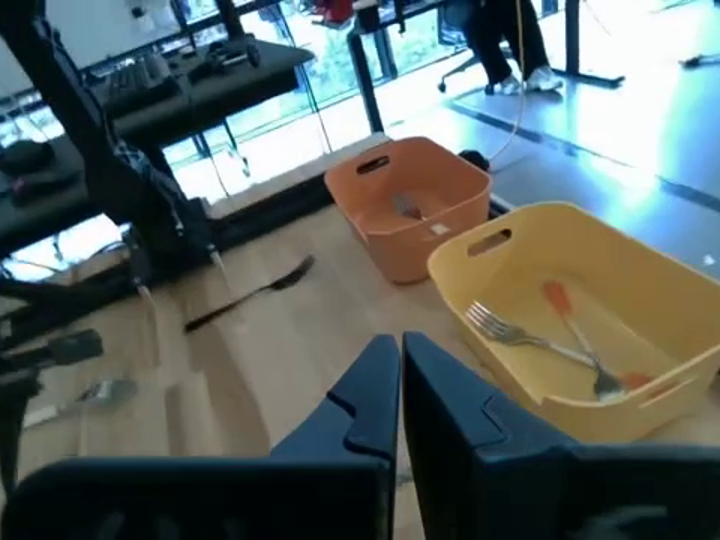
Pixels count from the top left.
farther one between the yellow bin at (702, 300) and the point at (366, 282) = The point at (366, 282).
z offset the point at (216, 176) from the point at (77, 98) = 2527 mm.
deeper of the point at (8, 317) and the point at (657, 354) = The point at (8, 317).
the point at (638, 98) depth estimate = 2593 mm.
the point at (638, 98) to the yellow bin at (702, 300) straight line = 2755 mm.
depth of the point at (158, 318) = 604 mm.
